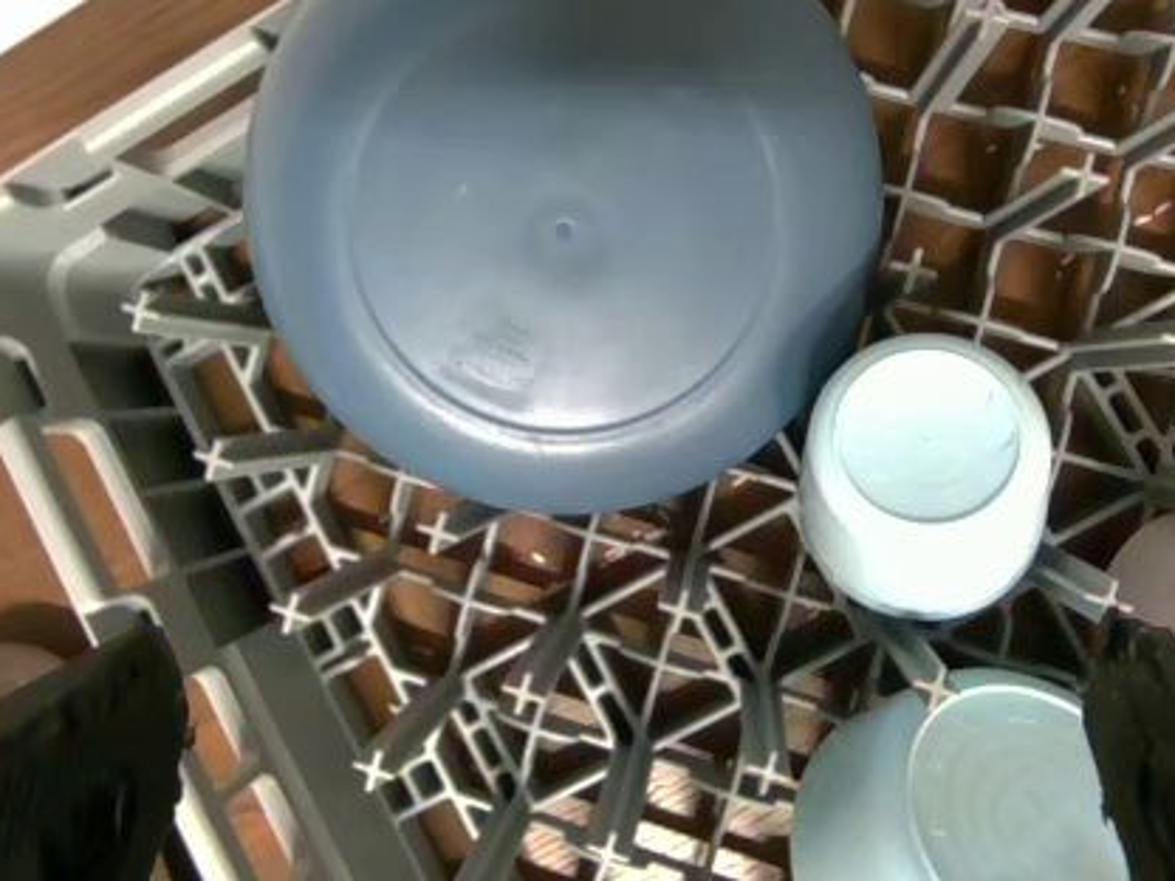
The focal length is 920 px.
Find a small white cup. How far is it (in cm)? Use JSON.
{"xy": [927, 439], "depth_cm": 22.4}
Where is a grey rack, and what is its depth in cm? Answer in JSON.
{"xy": [515, 684], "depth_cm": 31.6}
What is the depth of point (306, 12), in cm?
25.7
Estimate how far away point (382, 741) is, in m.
0.308
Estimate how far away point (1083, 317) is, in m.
0.328
